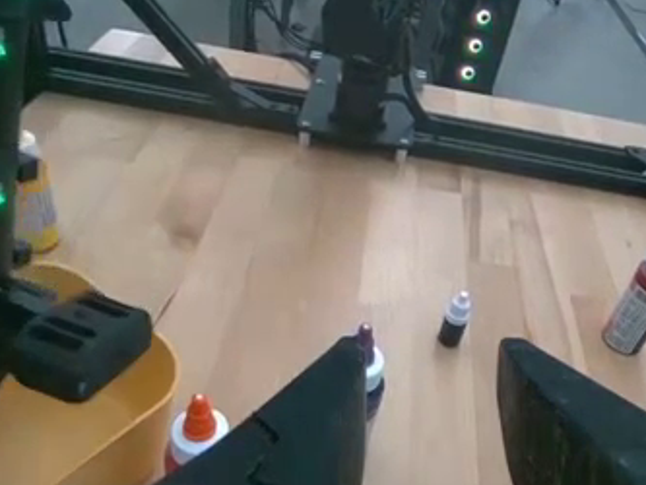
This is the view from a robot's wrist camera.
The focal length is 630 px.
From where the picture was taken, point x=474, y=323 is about 20 in away.
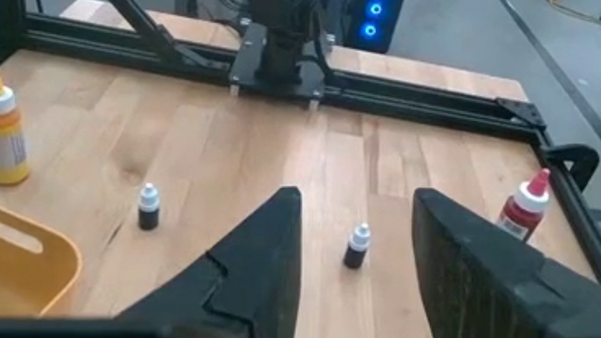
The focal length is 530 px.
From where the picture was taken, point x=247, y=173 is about 23 in away.
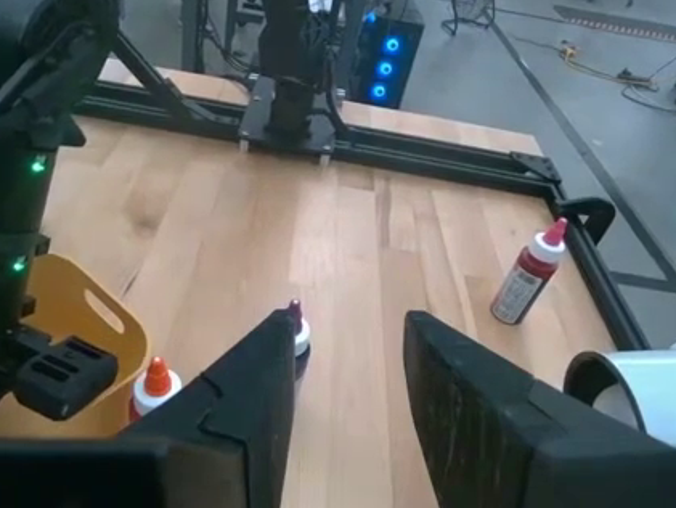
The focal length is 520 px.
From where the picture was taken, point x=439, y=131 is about 33 in away.
